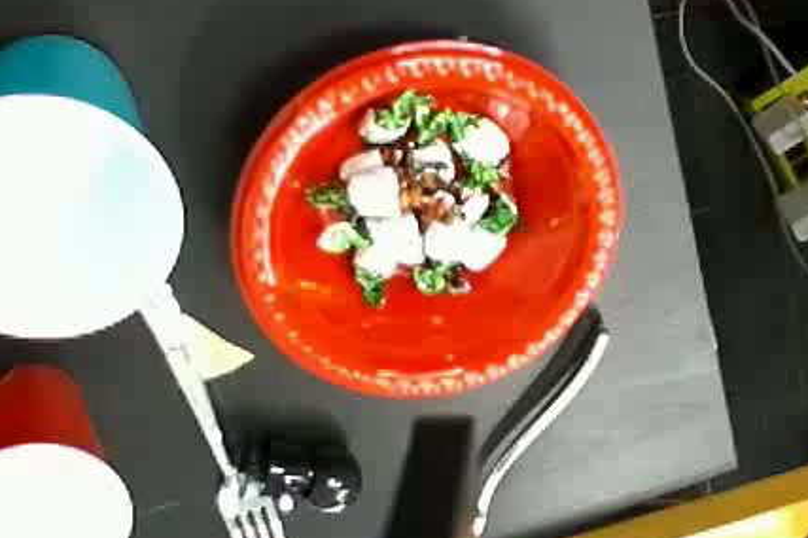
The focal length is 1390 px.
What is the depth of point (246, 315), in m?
0.69
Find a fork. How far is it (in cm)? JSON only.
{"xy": [224, 461], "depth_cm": 72.2}
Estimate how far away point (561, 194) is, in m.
0.68
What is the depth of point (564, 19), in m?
0.66
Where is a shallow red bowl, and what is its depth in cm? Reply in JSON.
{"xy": [441, 343], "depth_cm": 69.3}
